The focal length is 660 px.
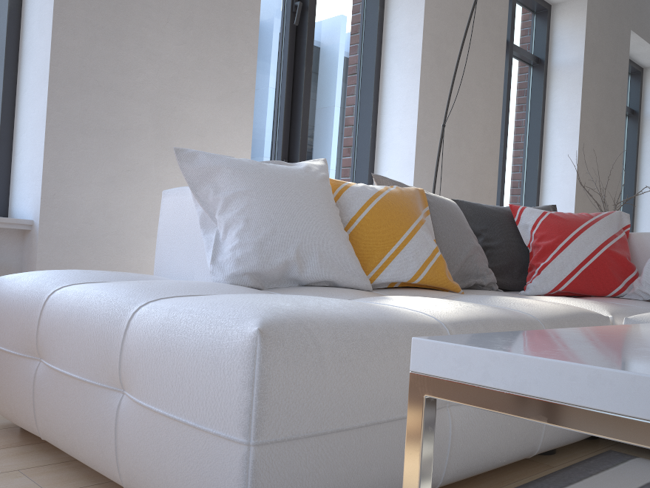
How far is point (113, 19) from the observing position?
2745 millimetres

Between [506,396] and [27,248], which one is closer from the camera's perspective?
[506,396]

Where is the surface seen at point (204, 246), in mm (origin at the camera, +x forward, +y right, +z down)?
(1922, -352, 8)

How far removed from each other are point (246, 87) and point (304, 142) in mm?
794

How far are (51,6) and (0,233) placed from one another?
909 mm

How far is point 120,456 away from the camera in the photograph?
4.10 feet

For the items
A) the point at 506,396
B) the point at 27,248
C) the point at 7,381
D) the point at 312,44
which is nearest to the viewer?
the point at 506,396

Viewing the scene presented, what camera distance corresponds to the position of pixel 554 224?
2.71 metres

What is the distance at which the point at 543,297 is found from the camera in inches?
87.3

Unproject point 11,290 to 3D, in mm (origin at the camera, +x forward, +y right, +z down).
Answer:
(1720, -819, 123)

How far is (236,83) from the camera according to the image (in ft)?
10.5

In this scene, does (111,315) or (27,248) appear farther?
(27,248)

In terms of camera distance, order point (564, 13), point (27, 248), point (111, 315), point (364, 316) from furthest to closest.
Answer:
1. point (564, 13)
2. point (27, 248)
3. point (111, 315)
4. point (364, 316)

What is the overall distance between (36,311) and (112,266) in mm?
1204

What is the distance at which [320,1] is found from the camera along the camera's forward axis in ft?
13.8

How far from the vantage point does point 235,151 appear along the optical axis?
3.20 m

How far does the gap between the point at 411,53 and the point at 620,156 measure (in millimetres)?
3245

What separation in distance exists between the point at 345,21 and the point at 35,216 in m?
2.58

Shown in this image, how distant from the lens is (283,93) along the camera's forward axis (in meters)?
3.97

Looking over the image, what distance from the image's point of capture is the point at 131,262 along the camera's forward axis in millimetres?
2827

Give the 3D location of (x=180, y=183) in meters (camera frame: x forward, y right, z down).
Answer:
(2.98, -0.66, -0.27)

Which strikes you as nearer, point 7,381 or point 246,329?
point 246,329

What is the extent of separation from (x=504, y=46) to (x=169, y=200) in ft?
11.6
